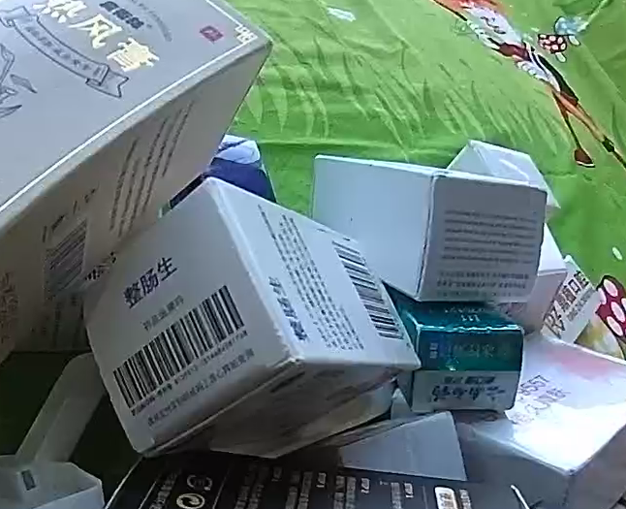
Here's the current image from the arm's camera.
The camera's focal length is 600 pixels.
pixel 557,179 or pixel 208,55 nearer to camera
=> pixel 208,55
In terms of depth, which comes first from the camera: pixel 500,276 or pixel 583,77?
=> pixel 500,276
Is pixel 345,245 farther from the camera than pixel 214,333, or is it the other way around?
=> pixel 345,245
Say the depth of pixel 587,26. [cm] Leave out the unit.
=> 56
